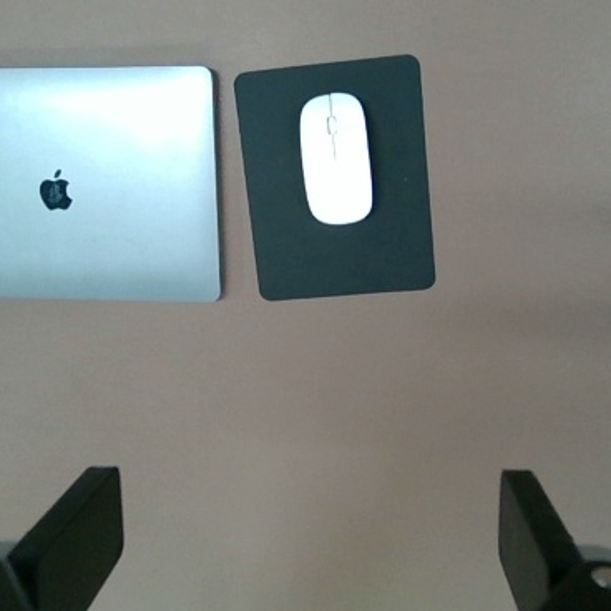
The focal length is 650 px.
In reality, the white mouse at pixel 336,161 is 5.6 cm wide.
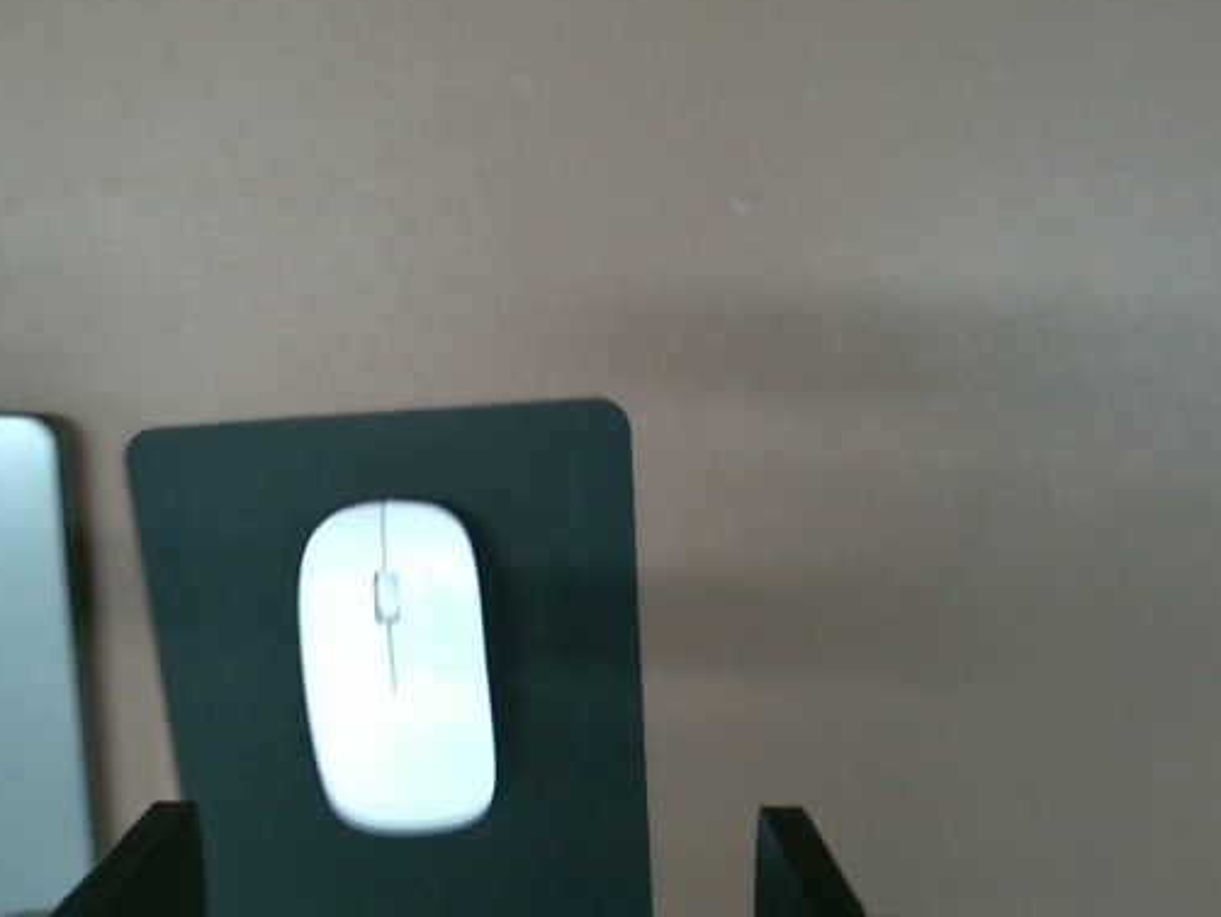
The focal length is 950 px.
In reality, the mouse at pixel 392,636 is 5.9 cm wide.
